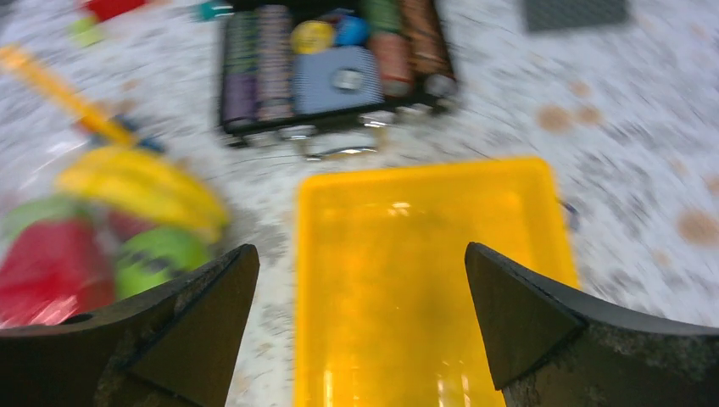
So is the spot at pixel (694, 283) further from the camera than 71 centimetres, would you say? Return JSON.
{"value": false}
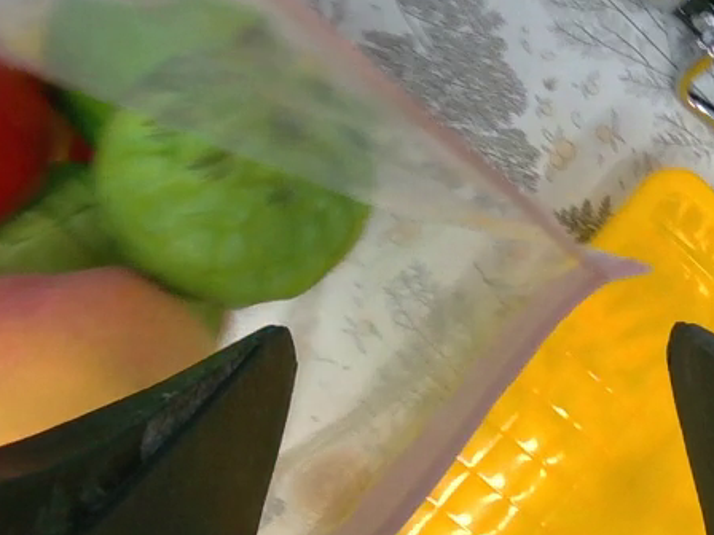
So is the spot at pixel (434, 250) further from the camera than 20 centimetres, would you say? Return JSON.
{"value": true}
